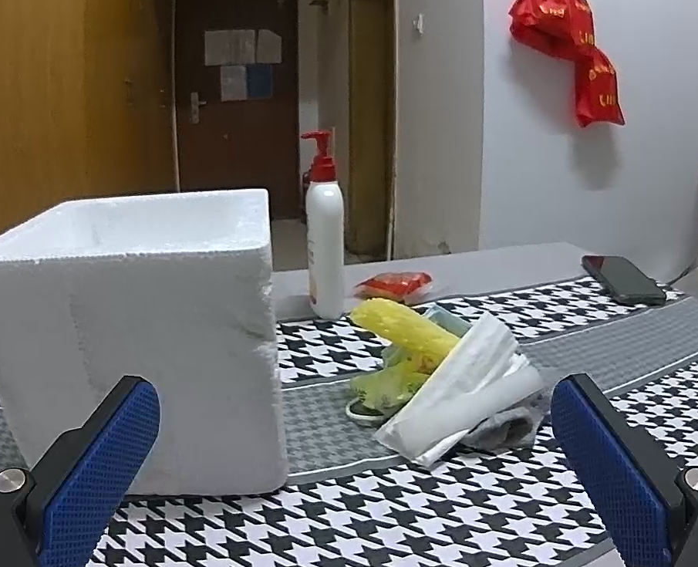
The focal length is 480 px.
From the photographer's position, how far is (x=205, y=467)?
25.7 cm

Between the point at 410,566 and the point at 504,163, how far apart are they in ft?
4.891

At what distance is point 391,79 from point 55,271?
2315mm

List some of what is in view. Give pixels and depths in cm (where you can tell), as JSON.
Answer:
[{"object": "houndstooth-covered table", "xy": [351, 537], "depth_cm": 24.6}, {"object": "red packet", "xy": [393, 286]}, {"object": "white foam box", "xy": [135, 336], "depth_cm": 22.3}, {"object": "white folded cloth", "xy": [459, 388], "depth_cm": 32.7}, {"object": "black phone", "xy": [625, 278], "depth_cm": 57.1}, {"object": "white pump bottle", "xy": [324, 244], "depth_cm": 48.8}]

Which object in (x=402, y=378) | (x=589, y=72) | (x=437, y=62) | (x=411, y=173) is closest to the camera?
(x=402, y=378)

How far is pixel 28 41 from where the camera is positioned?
3.540 ft

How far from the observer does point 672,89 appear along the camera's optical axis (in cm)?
160.9

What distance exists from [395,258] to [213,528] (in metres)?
2.211

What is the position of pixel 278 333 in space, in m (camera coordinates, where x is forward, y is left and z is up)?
(0.487, 0.072, -0.052)

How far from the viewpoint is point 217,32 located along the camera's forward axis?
3.397 metres

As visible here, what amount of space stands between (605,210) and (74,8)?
6.721 ft

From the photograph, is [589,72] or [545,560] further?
[589,72]

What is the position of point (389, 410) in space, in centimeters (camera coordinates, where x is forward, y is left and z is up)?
(34.1, -2.9, -9.4)

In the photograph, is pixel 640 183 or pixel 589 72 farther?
pixel 640 183

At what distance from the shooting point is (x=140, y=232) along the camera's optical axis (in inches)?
14.05

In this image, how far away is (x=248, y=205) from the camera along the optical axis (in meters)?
0.328

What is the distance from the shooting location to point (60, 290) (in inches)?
8.21

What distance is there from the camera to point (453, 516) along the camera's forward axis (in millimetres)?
257
